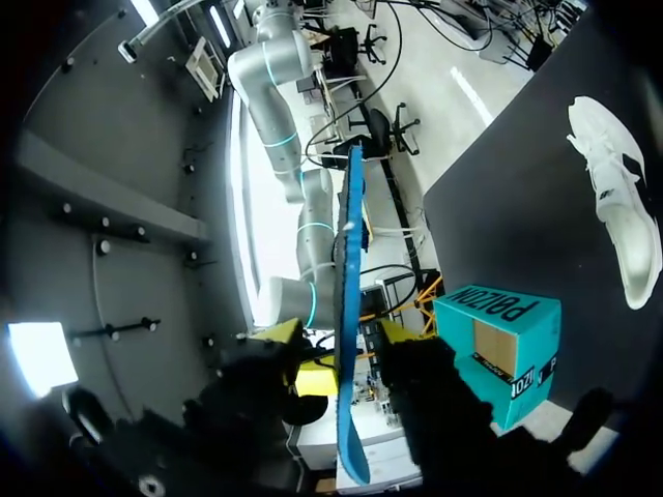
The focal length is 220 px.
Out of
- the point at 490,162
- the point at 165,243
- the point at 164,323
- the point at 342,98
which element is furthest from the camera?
the point at 342,98

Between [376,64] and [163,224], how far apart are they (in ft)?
11.666

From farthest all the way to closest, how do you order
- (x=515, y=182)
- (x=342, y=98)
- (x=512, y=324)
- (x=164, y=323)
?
(x=342, y=98) → (x=164, y=323) → (x=515, y=182) → (x=512, y=324)

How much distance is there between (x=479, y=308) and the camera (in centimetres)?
43.0

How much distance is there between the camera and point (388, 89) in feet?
7.541

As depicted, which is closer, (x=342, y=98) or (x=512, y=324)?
(x=512, y=324)

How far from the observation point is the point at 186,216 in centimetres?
260.4

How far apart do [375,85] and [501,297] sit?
3.334 meters

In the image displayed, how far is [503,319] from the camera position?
32.2 cm

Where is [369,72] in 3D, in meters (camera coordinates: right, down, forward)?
(0.519, -2.678, 2.626)

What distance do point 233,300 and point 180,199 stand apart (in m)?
1.813

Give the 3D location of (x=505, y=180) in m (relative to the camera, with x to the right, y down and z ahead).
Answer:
(0.400, -0.149, 0.387)

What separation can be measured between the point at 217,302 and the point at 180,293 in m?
0.665

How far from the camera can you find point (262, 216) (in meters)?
3.285

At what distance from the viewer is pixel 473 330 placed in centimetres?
63.2

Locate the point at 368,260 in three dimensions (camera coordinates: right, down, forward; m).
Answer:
(0.468, 0.245, 3.162)

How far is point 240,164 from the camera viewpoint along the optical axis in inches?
130.82

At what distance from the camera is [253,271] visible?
10.422 ft

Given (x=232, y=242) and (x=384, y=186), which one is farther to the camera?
(x=384, y=186)

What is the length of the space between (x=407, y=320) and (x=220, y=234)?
314.7cm

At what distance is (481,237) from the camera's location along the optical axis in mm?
544

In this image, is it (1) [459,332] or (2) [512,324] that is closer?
(2) [512,324]

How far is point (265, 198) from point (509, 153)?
337.3 cm
